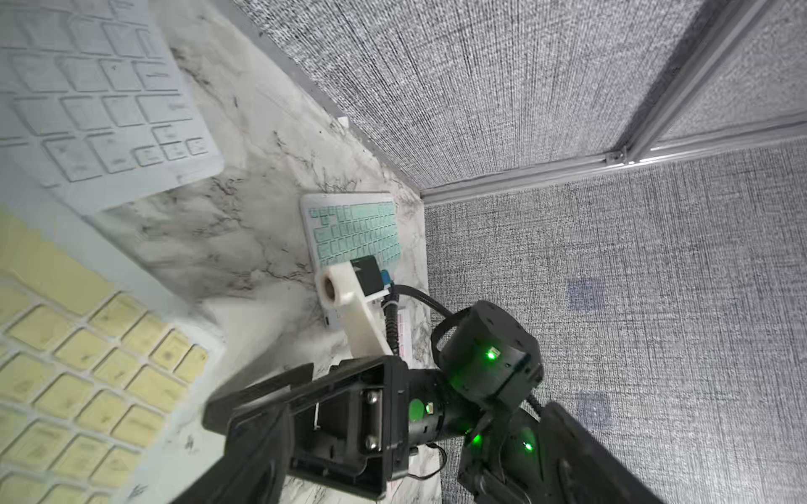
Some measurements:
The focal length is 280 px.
The white keypad at (85, 111) — how much sideways and how much up or down to line up, in cm? Round it. Spell it out.
=> left by seventeen centimetres and up by nine centimetres
how far from the pale yellow keypad at (85, 347) are the gripper tips right now
Give it in cm. Round it. Spell it out.
=> seventeen centimetres
What forward advance puts the fingertips level with the white keypad at (85, 111), in cm? Round it. Spell it out.
=> ten centimetres
